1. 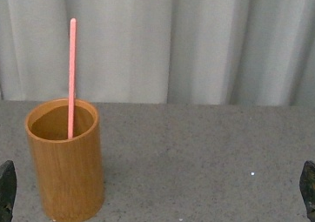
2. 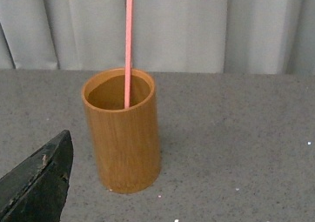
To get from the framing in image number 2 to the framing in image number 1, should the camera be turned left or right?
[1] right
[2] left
[1]
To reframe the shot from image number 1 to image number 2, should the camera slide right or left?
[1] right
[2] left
[2]
